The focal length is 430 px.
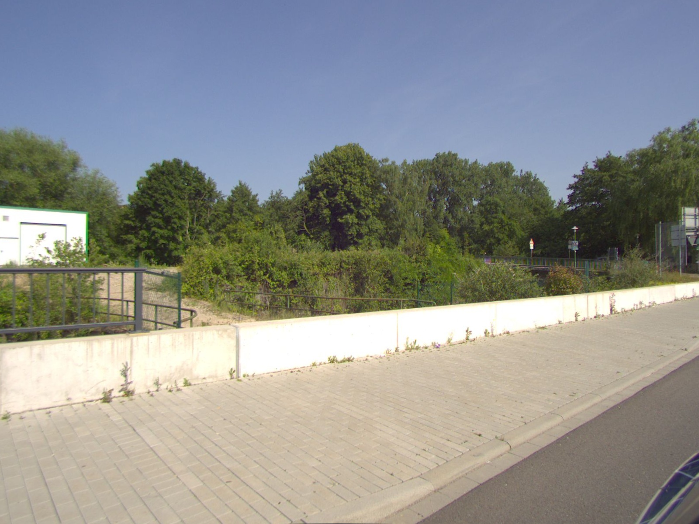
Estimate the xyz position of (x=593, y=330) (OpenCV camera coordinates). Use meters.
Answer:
(4.96, 1.35, 8.96)

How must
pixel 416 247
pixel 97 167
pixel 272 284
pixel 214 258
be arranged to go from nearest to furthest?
pixel 214 258
pixel 272 284
pixel 416 247
pixel 97 167

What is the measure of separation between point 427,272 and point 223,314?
19081mm

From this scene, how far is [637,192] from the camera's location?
46.5 metres

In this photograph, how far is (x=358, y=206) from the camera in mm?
61663

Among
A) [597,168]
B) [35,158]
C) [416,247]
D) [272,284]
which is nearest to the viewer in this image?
[272,284]

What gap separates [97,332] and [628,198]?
5438 cm

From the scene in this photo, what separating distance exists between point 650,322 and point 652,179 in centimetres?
4565

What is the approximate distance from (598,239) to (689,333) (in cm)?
5308

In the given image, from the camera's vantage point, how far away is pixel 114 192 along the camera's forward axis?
162 feet

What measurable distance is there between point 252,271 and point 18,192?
3644cm

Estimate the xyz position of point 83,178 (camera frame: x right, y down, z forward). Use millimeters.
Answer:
(-28789, -8668, 46201)

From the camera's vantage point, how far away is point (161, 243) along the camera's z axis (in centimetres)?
5719

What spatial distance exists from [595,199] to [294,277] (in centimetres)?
5909

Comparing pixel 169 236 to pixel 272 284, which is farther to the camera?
pixel 169 236

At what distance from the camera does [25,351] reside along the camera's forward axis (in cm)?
1174

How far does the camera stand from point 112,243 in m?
52.8

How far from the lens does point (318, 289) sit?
23636 mm

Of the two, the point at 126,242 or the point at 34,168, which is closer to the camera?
the point at 34,168

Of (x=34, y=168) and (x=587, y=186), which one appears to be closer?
(x=34, y=168)

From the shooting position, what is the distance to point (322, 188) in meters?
60.8

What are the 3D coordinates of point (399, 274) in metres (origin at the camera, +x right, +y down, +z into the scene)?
(3.16, 0.73, 27.87)

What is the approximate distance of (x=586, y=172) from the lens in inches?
2429
